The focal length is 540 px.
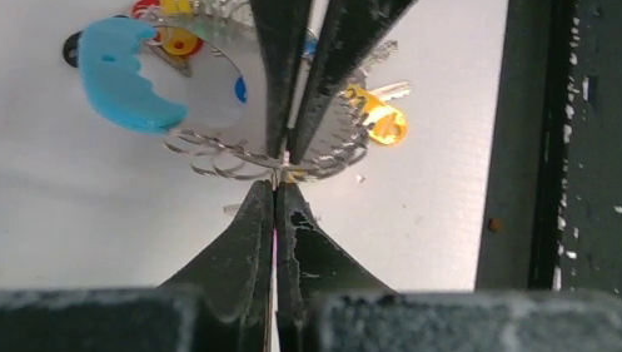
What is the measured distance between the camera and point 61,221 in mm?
297

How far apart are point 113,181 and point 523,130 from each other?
24.2cm

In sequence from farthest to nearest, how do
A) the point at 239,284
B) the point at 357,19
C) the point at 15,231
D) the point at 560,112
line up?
the point at 560,112, the point at 15,231, the point at 357,19, the point at 239,284

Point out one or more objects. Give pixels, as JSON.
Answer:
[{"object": "keyring", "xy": [125, 78]}]

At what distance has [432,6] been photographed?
1.097ft

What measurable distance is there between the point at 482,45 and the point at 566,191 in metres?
0.10

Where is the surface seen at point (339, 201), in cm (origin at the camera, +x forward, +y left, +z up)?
(30.4, -1.6, -1.3)

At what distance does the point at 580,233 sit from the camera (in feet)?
0.98

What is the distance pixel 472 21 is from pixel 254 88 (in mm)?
185

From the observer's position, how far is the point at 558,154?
12.39 inches

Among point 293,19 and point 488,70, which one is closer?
point 293,19

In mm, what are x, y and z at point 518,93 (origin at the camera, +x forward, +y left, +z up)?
(332, -126, 51)

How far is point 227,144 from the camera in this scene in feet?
0.66

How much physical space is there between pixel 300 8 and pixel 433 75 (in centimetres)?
21.1

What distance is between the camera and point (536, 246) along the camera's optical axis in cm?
31.3

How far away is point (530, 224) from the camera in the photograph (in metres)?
0.32

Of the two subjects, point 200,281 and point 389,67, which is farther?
point 389,67

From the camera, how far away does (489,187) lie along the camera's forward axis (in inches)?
12.58
